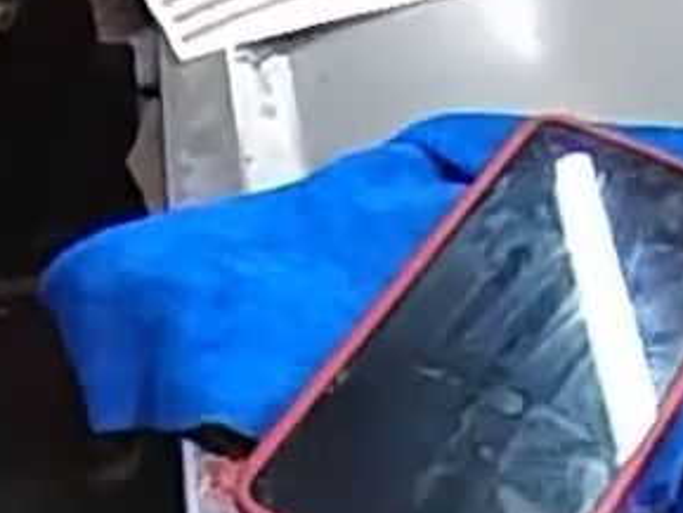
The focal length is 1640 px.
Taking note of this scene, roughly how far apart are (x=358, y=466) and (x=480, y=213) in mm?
96

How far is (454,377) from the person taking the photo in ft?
1.380

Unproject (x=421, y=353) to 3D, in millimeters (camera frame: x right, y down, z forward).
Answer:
(21, 25, 426)

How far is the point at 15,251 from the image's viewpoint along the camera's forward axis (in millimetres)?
1062

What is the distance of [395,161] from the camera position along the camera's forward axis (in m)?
0.482

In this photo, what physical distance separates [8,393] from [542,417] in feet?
2.558

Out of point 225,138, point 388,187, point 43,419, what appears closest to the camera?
point 388,187

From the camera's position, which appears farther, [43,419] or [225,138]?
[43,419]

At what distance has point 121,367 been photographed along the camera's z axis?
0.450 meters

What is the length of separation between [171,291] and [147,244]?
17 millimetres

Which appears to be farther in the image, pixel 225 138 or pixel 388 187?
pixel 225 138

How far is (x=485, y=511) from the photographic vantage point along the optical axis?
0.390m

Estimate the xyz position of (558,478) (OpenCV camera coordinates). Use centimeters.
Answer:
(5.3, 5.4, 39.7)

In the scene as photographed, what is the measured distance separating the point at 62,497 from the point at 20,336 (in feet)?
0.540

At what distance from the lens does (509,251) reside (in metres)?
0.452

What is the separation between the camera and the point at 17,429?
3.835 ft

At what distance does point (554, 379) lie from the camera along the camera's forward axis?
42.3cm

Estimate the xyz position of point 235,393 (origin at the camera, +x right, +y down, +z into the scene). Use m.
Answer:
(-0.028, 0.036, 0.424)

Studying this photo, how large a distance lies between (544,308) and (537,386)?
0.026 meters

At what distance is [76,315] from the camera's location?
0.456m

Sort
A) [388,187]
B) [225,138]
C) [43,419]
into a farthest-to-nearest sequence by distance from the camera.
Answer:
[43,419] > [225,138] > [388,187]

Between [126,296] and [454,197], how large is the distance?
0.098m
